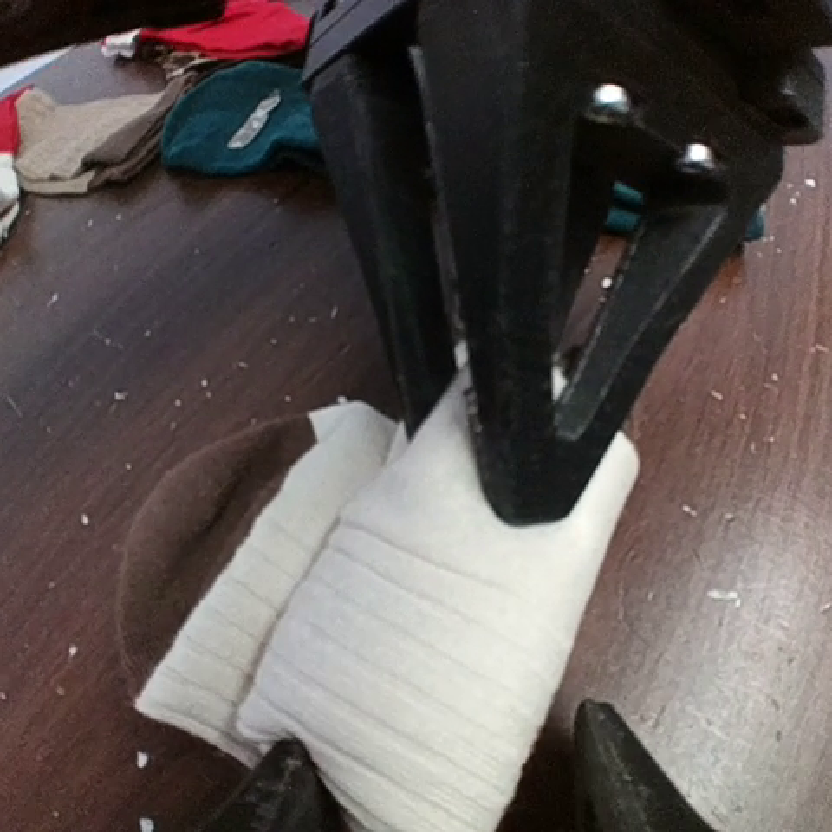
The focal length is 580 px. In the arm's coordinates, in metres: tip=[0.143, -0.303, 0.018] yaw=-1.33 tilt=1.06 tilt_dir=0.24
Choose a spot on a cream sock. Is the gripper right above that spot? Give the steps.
Cream sock: pixel (415, 659)
Where the gripper would land: (458, 730)
Gap right in the picture ≈ -0.006 m
Gap up in the picture ≈ 0.007 m
Picture right, in the arm's axes = (cos(yaw), sin(yaw)) = (cos(-1.33), sin(-1.33)) = (0.238, -0.971)
Picture up, in the arm's axes = (-sin(yaw), cos(yaw)) = (0.971, 0.238)
Move = gap right × picture right + gap up × picture up = -0.006 × (0.238, -0.971) + 0.007 × (0.971, 0.238) = (0.005, 0.007) m
Target = tip + move = (0.143, -0.303) + (0.005, 0.007) = (0.148, -0.296) m
Length of the move = √(0.005² + 0.007²) = 0.009 m
Lined up (within 0.02 m)? 0.009 < 0.02, so yes
